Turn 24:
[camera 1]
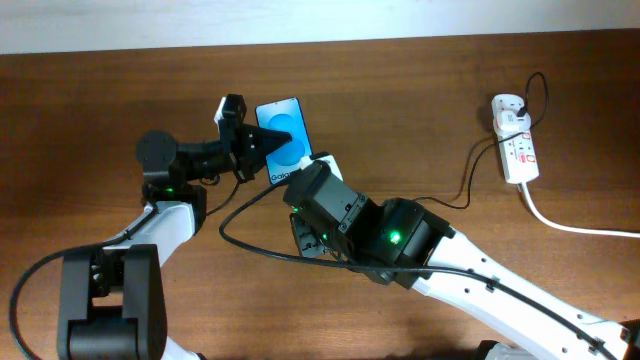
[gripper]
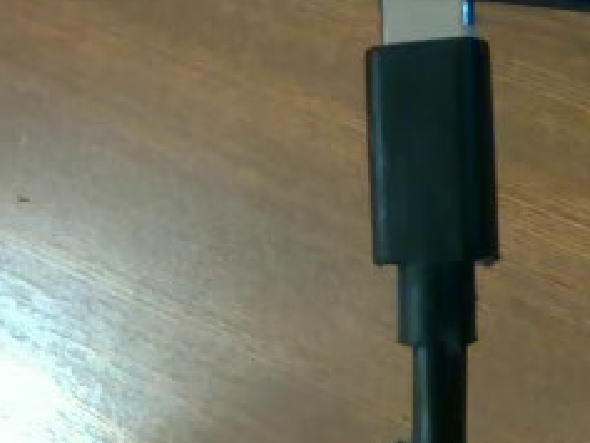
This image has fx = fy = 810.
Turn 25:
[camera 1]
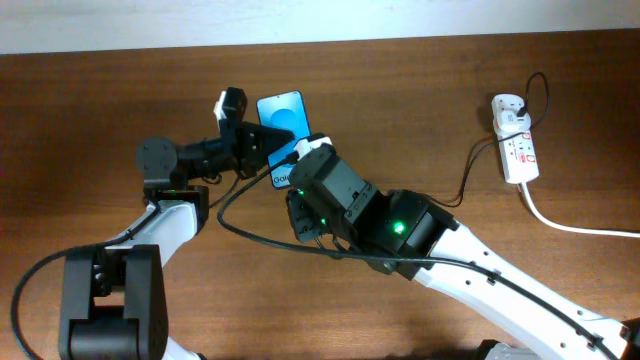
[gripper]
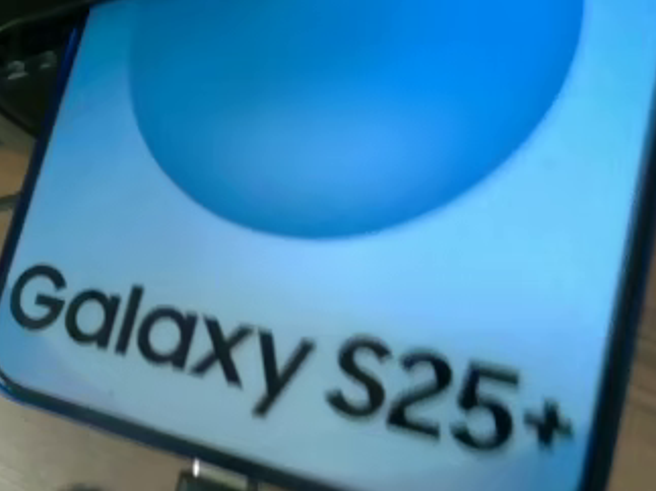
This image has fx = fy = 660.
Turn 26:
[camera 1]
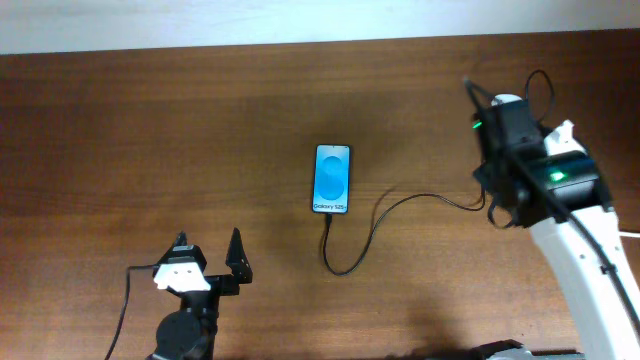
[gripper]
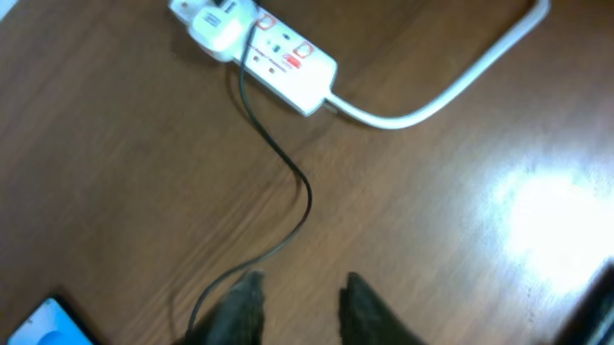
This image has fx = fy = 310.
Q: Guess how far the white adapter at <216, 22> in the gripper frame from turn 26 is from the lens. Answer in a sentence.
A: The white adapter at <216, 22> in the gripper frame from turn 26 sits 31.1 cm from the camera.
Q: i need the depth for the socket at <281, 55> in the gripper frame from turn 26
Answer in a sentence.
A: The camera is separated from the socket at <281, 55> in the gripper frame from turn 26 by 33.5 cm.
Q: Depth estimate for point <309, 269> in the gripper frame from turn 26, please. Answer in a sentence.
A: The depth of point <309, 269> in the gripper frame from turn 26 is 33.0 cm.
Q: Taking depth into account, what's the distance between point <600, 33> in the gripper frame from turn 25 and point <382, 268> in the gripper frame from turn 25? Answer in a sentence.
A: A straight line from point <600, 33> in the gripper frame from turn 25 to point <382, 268> in the gripper frame from turn 25 would be 3.6 cm long.
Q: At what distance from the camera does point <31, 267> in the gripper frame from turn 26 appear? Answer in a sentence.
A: From where the picture was taken, point <31, 267> in the gripper frame from turn 26 is about 35.4 cm away.
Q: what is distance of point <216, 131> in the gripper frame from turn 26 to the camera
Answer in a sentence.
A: The range from the camera to point <216, 131> in the gripper frame from turn 26 is 35.8 cm.
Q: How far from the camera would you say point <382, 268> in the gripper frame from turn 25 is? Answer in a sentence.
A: The distance from the camera to point <382, 268> in the gripper frame from turn 25 is 7.6 cm.
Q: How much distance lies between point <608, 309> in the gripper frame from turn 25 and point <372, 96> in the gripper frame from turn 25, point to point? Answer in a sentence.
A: Measured in 3D, the distance from point <608, 309> in the gripper frame from turn 25 to point <372, 96> in the gripper frame from turn 25 is 3.5 cm.
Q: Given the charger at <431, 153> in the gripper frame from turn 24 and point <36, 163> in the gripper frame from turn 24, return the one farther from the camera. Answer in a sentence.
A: Depth comparison of the charger at <431, 153> in the gripper frame from turn 24 and point <36, 163> in the gripper frame from turn 24: the farther is point <36, 163> in the gripper frame from turn 24.
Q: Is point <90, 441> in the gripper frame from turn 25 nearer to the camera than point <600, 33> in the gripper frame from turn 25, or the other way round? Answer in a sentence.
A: In the comparison between point <600, 33> in the gripper frame from turn 25 and point <90, 441> in the gripper frame from turn 25, the closer to the camera is point <600, 33> in the gripper frame from turn 25.
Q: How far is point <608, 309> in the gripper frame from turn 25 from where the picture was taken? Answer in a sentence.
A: The range from the camera to point <608, 309> in the gripper frame from turn 25 is 7.1 cm.
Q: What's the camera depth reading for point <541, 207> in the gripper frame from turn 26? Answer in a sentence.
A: In camera coordinates, point <541, 207> in the gripper frame from turn 26 has a depth of 32.2 cm.
